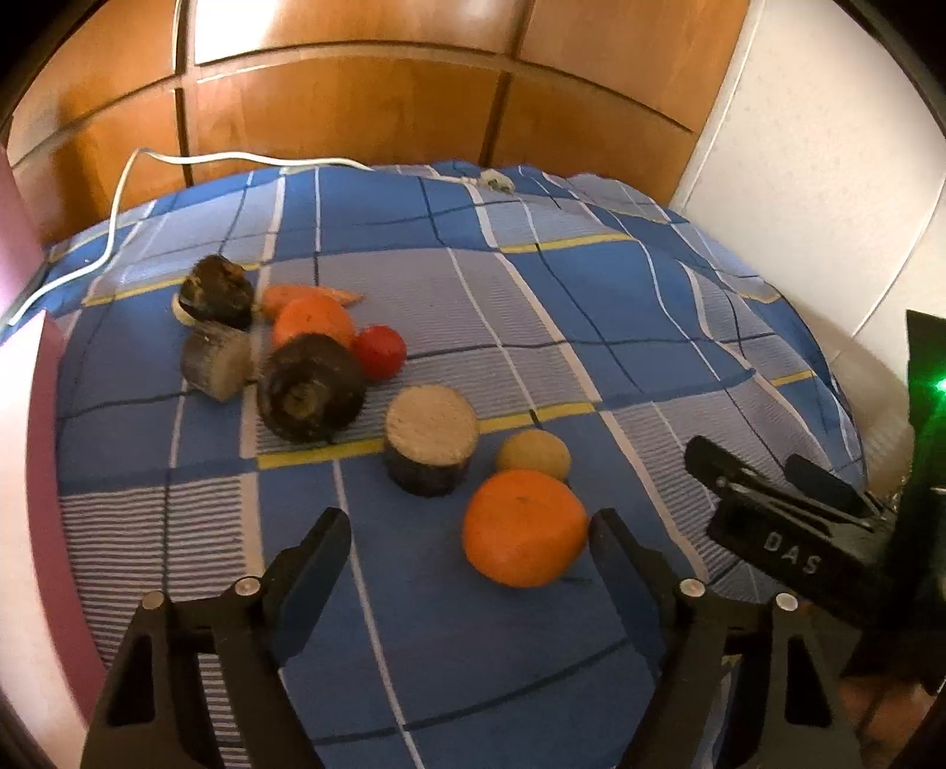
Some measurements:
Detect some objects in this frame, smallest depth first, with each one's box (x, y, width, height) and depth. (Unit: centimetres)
orange fruit: [462, 470, 126, 117], 10.3 cm
cut root vegetable piece: [180, 322, 72, 80], 12.5 cm
cut root vegetable piece: [383, 384, 97, 113], 12.8 cm
small brown ball: [496, 429, 75, 52], 13.8 cm
orange fruit: [272, 295, 83, 54], 14.4 cm
red cherry tomato: [352, 325, 55, 56], 15.8 cm

